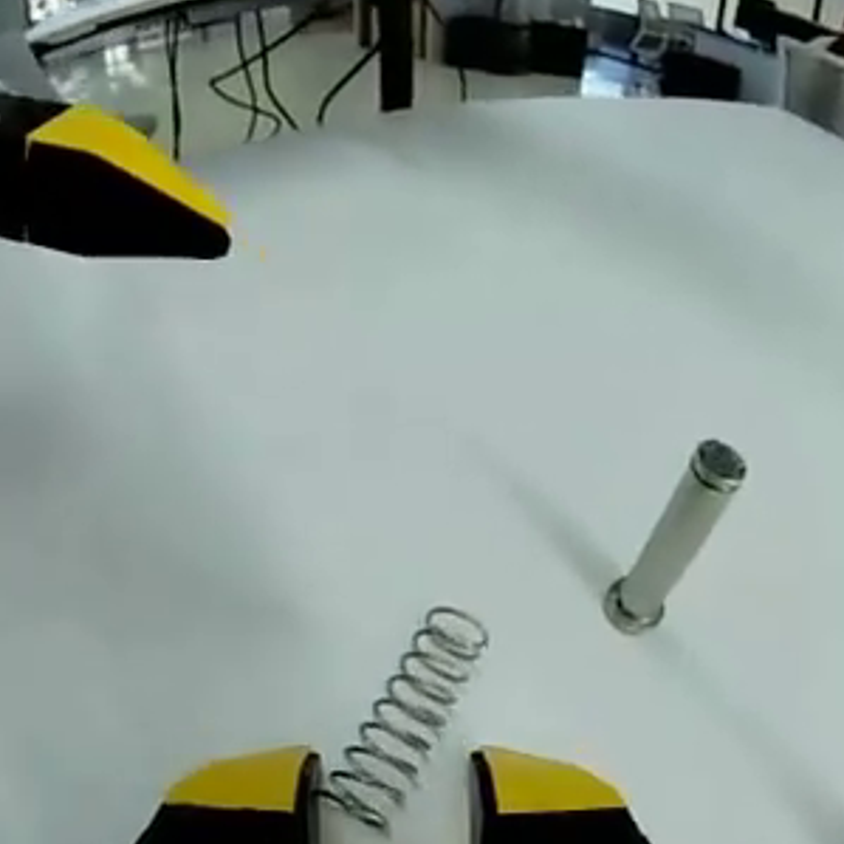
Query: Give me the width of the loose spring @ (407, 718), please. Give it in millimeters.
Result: around 17 mm
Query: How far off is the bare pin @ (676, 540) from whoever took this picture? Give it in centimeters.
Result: around 11.4 cm
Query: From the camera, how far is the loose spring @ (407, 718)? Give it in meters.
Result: around 0.129 m
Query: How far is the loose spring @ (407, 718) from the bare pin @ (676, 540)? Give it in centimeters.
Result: around 7.1 cm
